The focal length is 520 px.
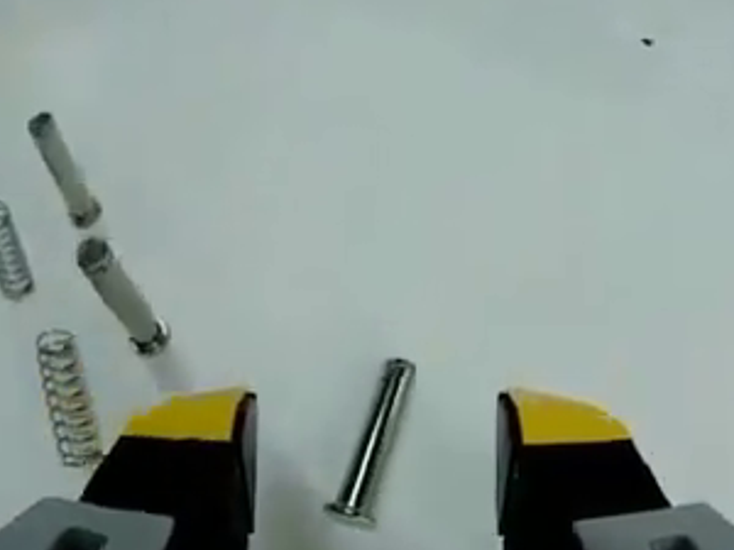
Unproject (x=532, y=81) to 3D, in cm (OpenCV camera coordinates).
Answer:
(10.0, -11.3, 28.4)

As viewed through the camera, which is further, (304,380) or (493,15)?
(493,15)

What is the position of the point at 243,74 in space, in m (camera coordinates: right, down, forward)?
(-0.073, -0.115, 0.280)

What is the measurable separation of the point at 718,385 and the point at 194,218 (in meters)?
0.24

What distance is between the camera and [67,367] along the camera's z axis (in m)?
0.18

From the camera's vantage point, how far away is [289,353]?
0.617ft

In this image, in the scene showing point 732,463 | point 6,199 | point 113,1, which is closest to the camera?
point 732,463

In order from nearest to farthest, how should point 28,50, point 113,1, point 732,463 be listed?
point 732,463 → point 28,50 → point 113,1

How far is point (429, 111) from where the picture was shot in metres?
0.27

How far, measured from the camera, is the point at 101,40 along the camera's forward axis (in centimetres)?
30.1

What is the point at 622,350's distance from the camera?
0.19 metres

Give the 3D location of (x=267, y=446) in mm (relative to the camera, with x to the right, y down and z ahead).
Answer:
(-33, 59, 168)

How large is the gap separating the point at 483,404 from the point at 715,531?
0.12m

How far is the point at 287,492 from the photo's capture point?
16.0 centimetres

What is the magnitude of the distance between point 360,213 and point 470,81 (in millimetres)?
120

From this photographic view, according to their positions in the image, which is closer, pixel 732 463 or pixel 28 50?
pixel 732 463

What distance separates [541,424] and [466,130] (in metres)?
0.20

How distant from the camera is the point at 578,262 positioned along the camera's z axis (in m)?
0.21

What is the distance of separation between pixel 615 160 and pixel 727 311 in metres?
0.10

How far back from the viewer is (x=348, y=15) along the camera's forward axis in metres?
0.32

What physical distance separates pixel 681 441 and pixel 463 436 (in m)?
0.09

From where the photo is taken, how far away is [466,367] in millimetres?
186

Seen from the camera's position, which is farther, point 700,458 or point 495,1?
point 495,1
